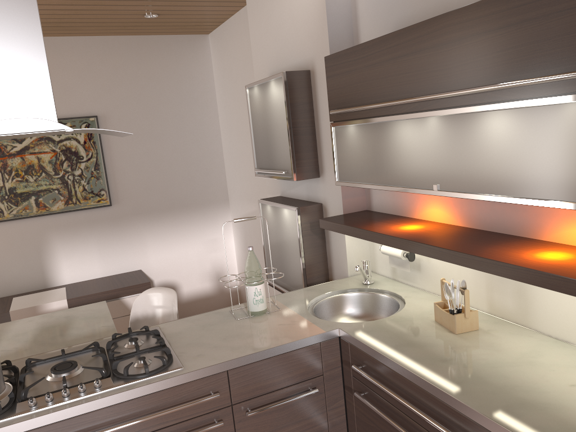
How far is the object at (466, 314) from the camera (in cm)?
196.6
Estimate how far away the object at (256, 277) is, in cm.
230.3
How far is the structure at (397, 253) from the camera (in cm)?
245.5
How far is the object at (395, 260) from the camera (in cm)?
246.4
